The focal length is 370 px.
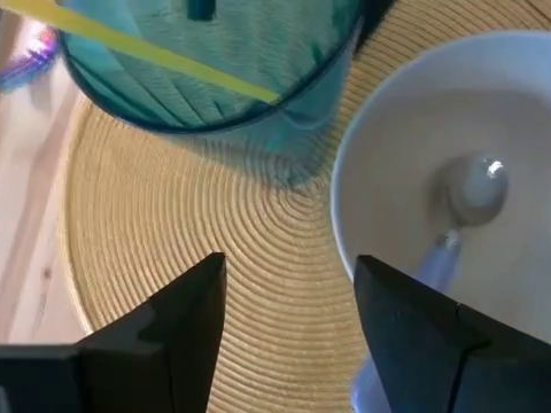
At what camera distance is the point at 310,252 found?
251 mm

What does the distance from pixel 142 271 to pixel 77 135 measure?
0.405ft

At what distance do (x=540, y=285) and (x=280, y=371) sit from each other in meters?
0.169

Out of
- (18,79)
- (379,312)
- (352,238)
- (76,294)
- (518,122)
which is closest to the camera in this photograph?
(379,312)

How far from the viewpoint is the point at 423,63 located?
0.181 metres

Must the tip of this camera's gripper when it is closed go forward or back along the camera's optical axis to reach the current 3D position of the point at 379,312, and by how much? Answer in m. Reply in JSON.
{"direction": "back", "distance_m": 0.020}

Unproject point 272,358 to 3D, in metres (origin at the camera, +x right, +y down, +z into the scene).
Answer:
(-0.002, 0.101, 0.247)

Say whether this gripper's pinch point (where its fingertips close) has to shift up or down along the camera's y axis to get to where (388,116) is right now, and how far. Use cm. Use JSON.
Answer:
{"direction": "up", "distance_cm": 6.7}

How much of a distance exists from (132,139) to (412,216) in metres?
0.212

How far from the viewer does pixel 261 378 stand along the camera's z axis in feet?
0.808

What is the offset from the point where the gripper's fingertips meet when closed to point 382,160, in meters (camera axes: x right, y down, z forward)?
(0.055, -0.047, 0.105)

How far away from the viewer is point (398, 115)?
0.661 ft

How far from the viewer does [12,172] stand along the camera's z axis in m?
0.299

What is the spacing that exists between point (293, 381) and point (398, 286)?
0.186 m

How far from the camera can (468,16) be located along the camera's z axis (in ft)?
0.829

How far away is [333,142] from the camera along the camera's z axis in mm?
257

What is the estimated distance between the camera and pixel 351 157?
0.607ft

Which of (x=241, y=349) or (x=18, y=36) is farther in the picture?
(x=18, y=36)

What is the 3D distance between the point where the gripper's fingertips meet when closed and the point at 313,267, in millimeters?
143

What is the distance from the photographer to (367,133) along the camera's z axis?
190 mm

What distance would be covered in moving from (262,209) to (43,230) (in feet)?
0.587

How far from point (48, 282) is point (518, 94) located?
1.109ft

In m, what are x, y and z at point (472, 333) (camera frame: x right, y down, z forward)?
(0.033, 0.022, 0.064)

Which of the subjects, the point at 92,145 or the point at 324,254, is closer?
the point at 324,254

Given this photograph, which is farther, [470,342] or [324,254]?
[324,254]

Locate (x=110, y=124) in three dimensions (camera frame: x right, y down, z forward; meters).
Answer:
(-0.130, -0.065, 0.289)

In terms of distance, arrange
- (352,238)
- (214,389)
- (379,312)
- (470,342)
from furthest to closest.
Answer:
(214,389), (352,238), (379,312), (470,342)
